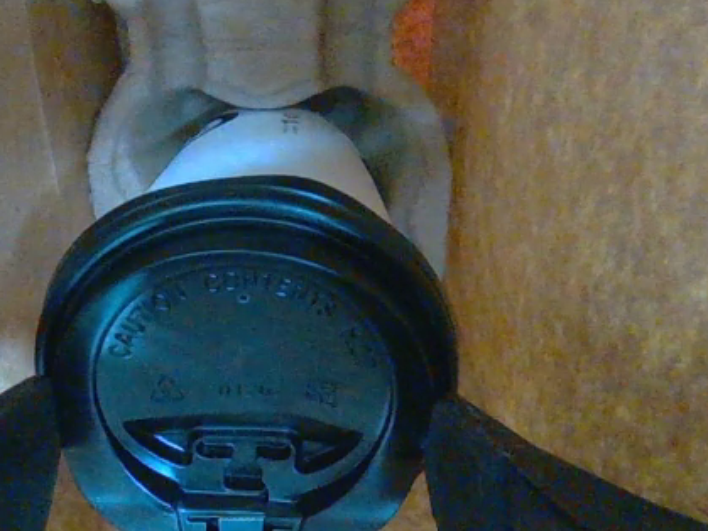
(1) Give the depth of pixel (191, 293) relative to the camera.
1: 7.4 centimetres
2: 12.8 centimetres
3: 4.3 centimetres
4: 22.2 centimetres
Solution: 2
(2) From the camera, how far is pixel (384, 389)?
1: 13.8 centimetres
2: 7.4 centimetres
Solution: 1
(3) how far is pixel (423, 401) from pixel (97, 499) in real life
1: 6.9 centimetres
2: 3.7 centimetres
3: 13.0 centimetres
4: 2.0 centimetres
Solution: 1
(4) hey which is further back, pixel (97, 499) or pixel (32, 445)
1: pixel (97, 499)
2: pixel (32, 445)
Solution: 1
